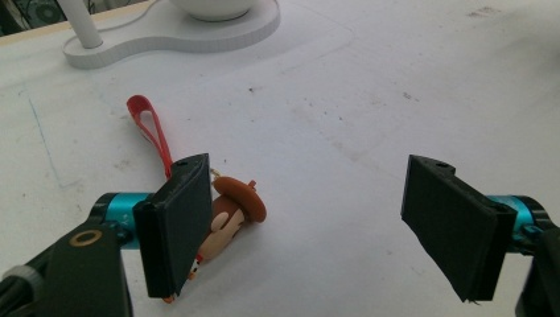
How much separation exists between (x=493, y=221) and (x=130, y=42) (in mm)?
350

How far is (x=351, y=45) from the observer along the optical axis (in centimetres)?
32.6

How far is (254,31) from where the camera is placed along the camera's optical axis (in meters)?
0.32

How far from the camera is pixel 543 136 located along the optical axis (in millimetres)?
233

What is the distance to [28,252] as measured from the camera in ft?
0.55

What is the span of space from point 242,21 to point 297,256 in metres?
0.28

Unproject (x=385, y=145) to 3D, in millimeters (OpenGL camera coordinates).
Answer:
(83, 10, -226)

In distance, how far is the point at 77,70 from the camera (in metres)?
0.29

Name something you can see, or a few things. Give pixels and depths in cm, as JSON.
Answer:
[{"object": "small mushroom-shaped charm", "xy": [227, 214], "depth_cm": 15.1}, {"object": "red strap", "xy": [148, 128], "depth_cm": 23.7}]

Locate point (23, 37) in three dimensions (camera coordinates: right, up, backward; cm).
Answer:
(-33.8, 15.9, -37.5)

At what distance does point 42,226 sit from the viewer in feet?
0.59

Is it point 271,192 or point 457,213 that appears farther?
point 271,192

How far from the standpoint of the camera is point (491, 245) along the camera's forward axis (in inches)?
2.64

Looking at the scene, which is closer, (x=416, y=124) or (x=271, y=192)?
(x=271, y=192)

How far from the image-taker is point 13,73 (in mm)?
290

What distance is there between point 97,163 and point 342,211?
0.599ft

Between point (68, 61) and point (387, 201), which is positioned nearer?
point (387, 201)

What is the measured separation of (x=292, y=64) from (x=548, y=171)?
9.20 inches
